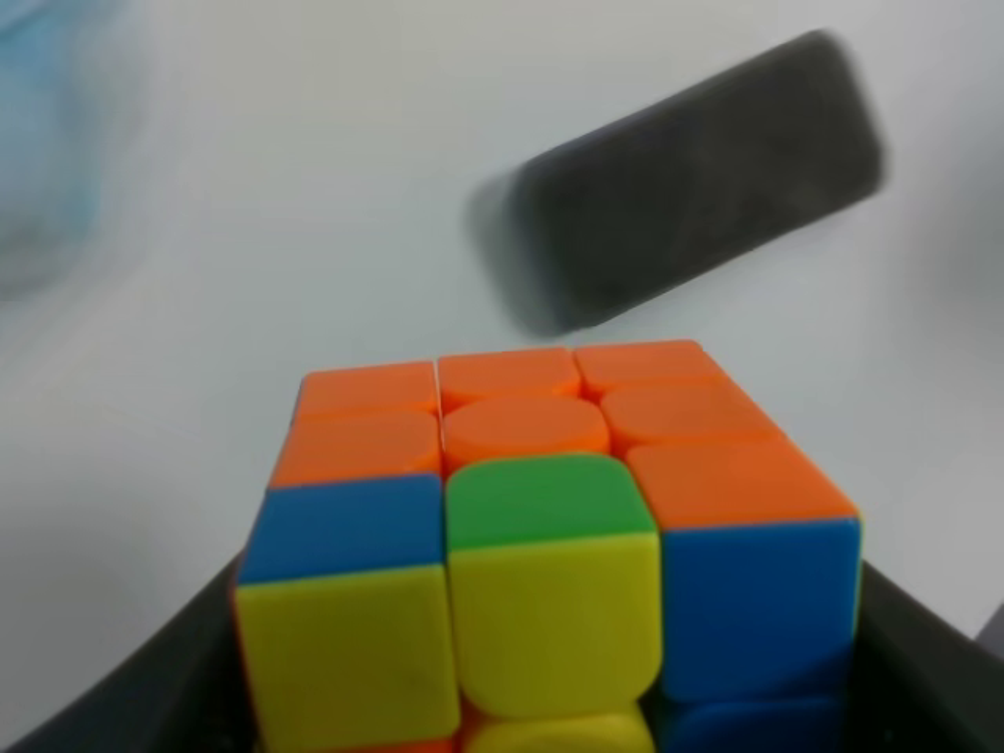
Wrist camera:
The physical width of the puzzle cube at (761, 537) comes out to 1.7 cm.
The span of the puzzle cube at (761, 537) along its longest direction is 2.5 cm.
The puzzle cube at (761, 537) is at a depth of 8.2 cm.
